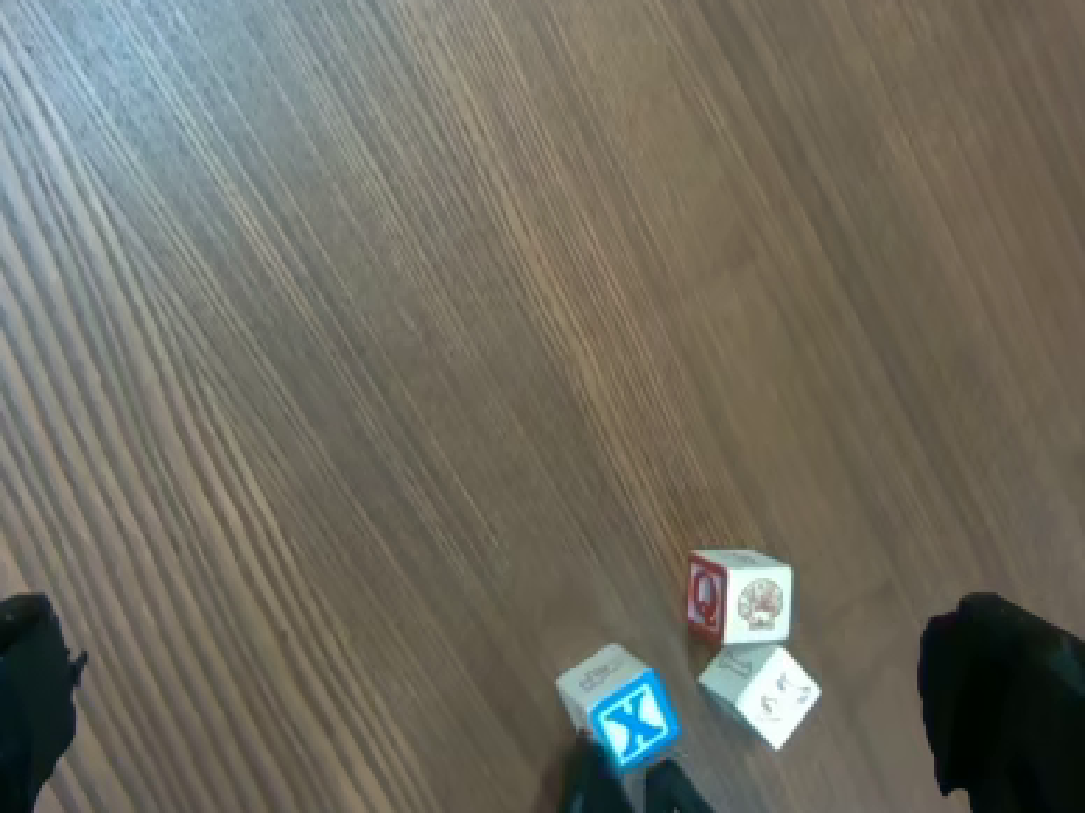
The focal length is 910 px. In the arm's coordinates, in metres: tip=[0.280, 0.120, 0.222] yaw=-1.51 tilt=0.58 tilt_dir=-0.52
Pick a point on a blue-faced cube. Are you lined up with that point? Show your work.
Blue-faced cube: at (611, 688)
Going straight down, the gripper lands at: (273, 431)
Error right in the picture ~ 0.120 m
Error up in the picture ~ -0.095 m
Picture right, in the arm's axes = (cos(yaw), sin(yaw)) = (cos(-1.51), sin(-1.51)) = (0.061, -0.998)
Picture up, in the arm's axes = (-sin(yaw), cos(yaw)) = (0.998, 0.061)
Move = error right * picture right + error up * picture up = 0.120 * (0.061, -0.998) + (-0.095) * (0.998, 0.061) = (-0.087, -0.126) m
New position = tip + move = (0.280, 0.120) + (-0.087, -0.126) = (0.193, -0.006) m
Distance to move = sqrt((-0.087)**2 + (-0.126)**2) = 0.153 m
Lined up (within 0.02 m)? 0.153 >= 0.02, so no
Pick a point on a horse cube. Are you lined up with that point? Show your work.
Horse cube: at (742, 585)
Going straight down, the gripper lands at: (273, 431)
Error right in the picture ~ 0.174 m
Error up in the picture ~ -0.061 m
Picture right, in the arm's axes = (cos(yaw), sin(yaw)) = (cos(-1.51), sin(-1.51)) = (0.061, -0.998)
Picture up, in the arm's axes = (-sin(yaw), cos(yaw)) = (0.998, 0.061)
Move = error right * picture right + error up * picture up = 0.174 * (0.061, -0.998) + (-0.061) * (0.998, 0.061) = (-0.050, -0.177) m
New position = tip + move = (0.280, 0.120) + (-0.050, -0.177) = (0.230, -0.057) m
Distance to move = sqrt((-0.050)**2 + (-0.177)**2) = 0.184 m
Lined up (within 0.02 m)? 0.184 >= 0.02, so no
